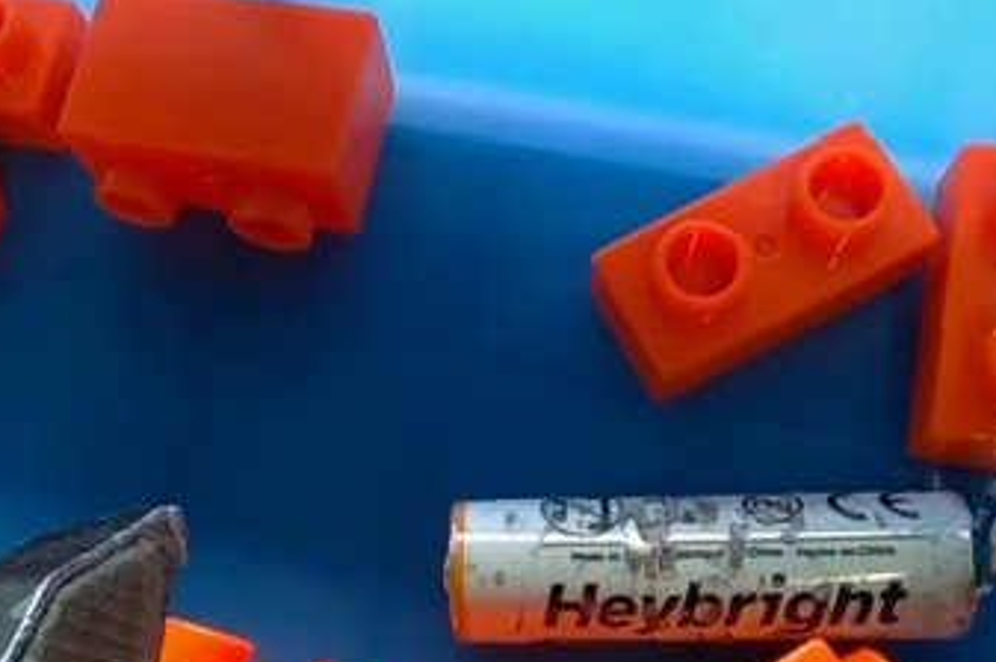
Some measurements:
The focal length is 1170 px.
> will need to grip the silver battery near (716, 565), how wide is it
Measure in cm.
Around 1.4 cm across.
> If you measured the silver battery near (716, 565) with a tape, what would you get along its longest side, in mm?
It's about 52 mm long.
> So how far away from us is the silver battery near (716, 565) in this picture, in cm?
Roughly 11.6 cm from the viewpoint.
